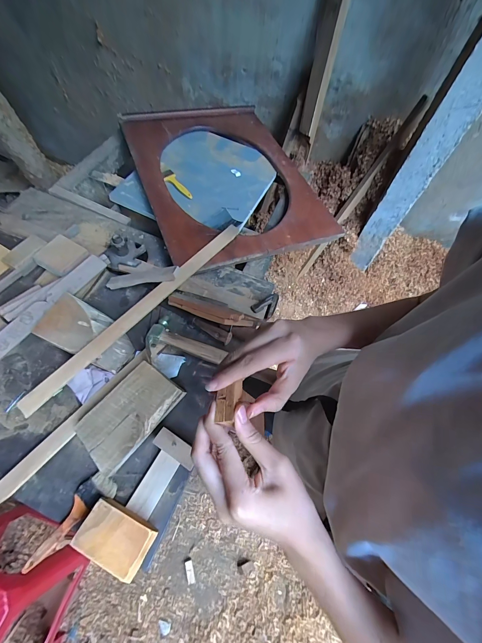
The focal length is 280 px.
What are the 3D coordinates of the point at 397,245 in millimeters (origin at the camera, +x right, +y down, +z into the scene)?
(784, -381, 1427)

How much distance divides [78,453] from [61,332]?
0.25m

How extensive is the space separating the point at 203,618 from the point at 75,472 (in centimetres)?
92.7

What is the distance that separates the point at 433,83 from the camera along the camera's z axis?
102.8 centimetres

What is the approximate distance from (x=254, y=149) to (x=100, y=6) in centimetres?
77.9

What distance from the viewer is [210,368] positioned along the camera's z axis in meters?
0.66

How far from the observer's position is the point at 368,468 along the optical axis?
26.3 centimetres

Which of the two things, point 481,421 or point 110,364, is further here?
point 110,364

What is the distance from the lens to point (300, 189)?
0.94 meters

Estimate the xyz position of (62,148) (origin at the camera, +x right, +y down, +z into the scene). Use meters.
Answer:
(-1.073, -1.033, 1.705)

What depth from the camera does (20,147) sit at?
4.543 feet

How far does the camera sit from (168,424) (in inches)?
22.99

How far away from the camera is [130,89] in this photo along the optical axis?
1290 mm

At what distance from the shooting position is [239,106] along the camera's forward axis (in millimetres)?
1166

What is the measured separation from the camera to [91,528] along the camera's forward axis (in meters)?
0.46

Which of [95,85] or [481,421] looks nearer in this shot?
[481,421]

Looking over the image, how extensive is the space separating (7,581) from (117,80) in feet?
5.98

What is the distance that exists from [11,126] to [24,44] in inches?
14.46

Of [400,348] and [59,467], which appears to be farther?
[59,467]

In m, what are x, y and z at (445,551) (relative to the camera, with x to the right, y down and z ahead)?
(0.129, 0.145, 0.179)

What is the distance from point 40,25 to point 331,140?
1.32m

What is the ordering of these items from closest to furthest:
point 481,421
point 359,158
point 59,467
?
point 481,421 → point 59,467 → point 359,158

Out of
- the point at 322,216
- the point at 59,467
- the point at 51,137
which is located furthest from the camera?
the point at 51,137
